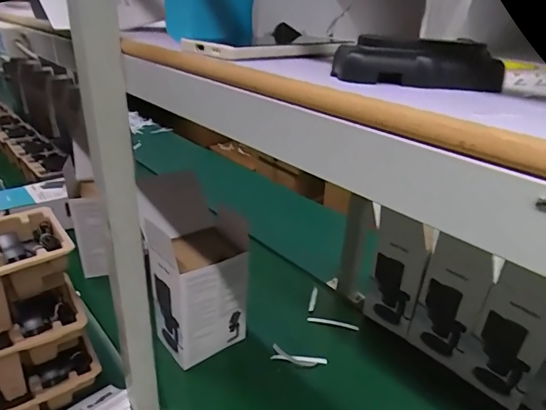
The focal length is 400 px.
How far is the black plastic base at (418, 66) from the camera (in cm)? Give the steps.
Edge pixels: (333, 58), (505, 69)
Real size ~ 11.3 cm
Size in pixels = sqrt((505 - 333)**2 + (69 - 58)**2) = 172 px
Depth = focal length * real size / size in pixels = 400 * 11.3 / 172 = 26.3 cm
